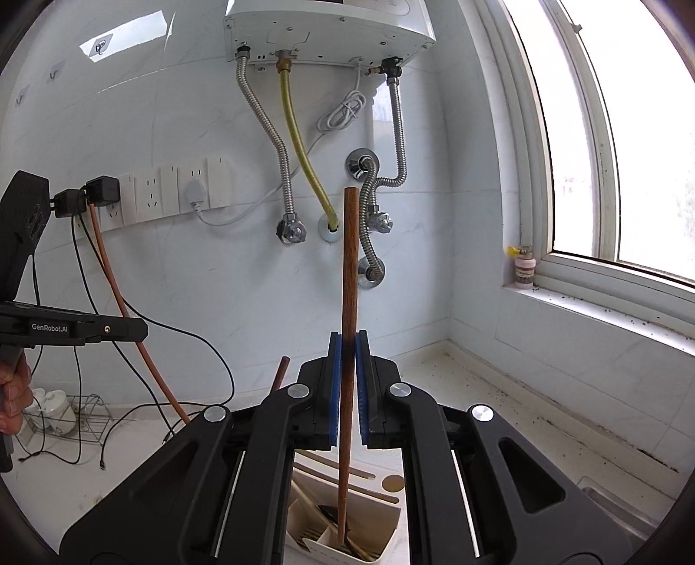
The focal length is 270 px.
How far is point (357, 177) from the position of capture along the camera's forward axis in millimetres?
471

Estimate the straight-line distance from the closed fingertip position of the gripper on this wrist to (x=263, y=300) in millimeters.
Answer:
368

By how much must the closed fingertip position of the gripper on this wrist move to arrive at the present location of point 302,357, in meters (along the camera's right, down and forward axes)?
(-0.089, 0.131, 0.386)

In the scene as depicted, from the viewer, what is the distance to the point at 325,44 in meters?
0.324

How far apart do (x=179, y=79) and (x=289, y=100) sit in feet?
0.757

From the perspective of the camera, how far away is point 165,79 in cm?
30.6

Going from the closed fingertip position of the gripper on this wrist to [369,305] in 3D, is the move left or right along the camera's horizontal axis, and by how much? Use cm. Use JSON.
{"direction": "right", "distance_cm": 4.8}

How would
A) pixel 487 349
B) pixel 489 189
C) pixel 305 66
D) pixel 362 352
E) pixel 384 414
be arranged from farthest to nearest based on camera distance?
pixel 487 349
pixel 489 189
pixel 305 66
pixel 362 352
pixel 384 414

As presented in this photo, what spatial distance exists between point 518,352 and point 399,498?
0.414 metres

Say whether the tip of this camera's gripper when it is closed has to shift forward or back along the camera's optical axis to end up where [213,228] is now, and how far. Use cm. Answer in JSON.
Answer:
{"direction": "forward", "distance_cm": 27.9}

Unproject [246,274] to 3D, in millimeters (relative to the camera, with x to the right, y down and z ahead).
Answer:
(-173, 1, 446)

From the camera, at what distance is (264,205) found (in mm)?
431

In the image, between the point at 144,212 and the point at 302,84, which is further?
the point at 302,84

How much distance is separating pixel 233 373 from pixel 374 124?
0.563 metres

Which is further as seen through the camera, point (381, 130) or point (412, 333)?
point (412, 333)

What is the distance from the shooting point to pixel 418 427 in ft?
0.203

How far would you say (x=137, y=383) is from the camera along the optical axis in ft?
1.308

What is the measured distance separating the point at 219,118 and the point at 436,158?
17.63 inches

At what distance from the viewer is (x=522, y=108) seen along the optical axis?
0.373 metres

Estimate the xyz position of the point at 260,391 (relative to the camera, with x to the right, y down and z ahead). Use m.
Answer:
(-0.176, 0.242, 0.494)

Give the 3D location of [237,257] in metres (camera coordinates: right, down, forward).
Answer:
(-0.186, -0.028, 0.434)

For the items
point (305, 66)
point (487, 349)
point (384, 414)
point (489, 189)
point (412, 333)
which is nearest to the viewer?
point (384, 414)

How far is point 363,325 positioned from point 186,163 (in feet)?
1.505

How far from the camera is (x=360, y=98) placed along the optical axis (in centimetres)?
40.9

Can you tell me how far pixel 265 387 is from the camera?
1.642 feet

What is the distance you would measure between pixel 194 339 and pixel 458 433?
492mm

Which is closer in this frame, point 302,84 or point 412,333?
point 302,84
